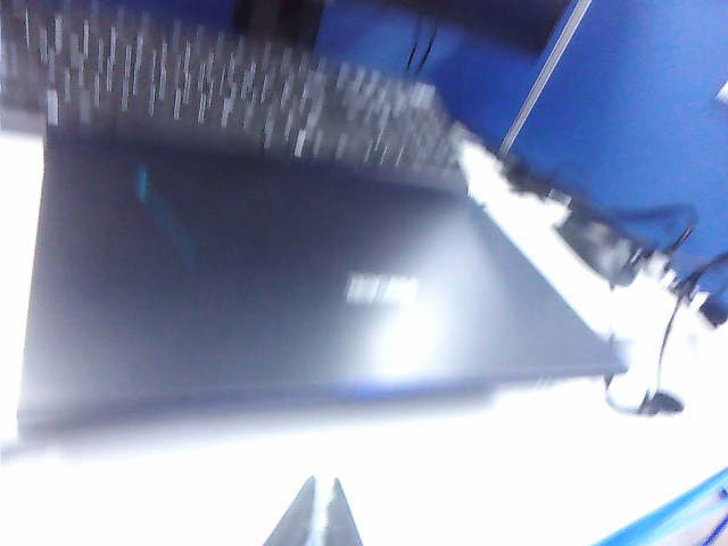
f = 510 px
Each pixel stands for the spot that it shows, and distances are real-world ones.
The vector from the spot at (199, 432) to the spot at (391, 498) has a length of 4.1 inches.
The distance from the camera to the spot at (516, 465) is 12.7 inches.
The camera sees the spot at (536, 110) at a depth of 35.4 inches.
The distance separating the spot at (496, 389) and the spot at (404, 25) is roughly 22.0 inches.
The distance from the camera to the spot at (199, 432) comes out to 10.2 inches.
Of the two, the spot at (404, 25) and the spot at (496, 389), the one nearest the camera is the spot at (496, 389).
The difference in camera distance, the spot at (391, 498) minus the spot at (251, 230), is -1.7 inches.
